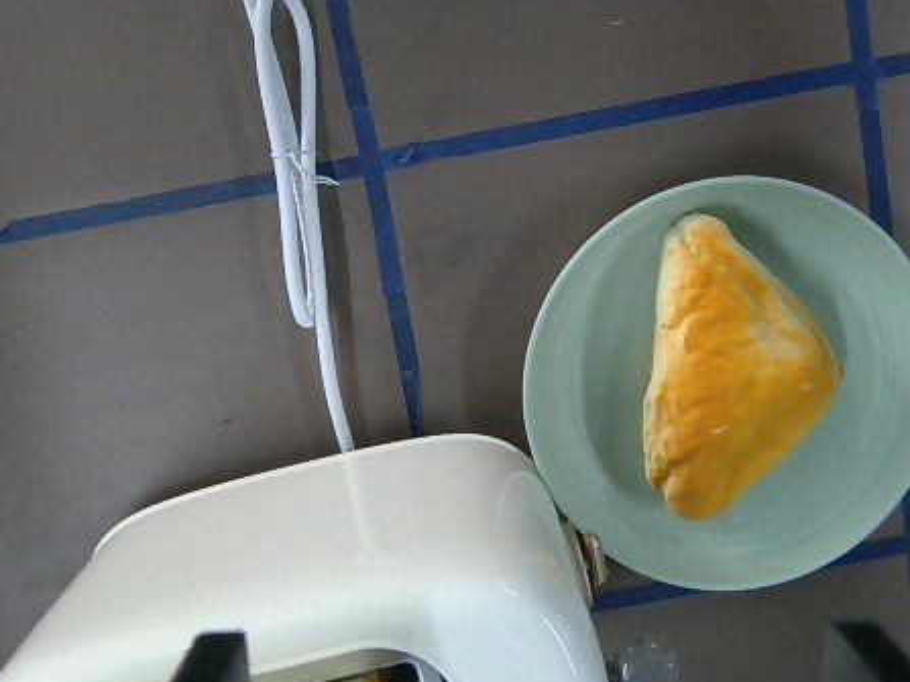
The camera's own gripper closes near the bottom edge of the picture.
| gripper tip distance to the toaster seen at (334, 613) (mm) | 170 |
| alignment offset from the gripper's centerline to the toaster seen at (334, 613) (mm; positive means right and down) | -55, 58 |
